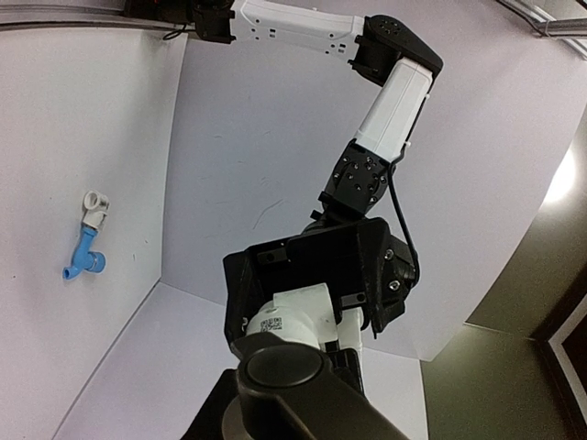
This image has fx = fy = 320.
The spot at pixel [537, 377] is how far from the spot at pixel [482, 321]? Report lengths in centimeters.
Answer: ~43.1 centimeters.
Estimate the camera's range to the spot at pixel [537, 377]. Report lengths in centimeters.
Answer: ~105.8 centimeters.
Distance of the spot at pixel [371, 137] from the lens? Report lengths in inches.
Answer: ~12.8 inches.
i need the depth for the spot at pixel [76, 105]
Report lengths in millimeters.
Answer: ~358 millimeters.
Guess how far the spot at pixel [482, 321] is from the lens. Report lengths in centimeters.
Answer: ~132.7 centimeters.
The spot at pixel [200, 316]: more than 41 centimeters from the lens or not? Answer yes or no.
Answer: Yes.
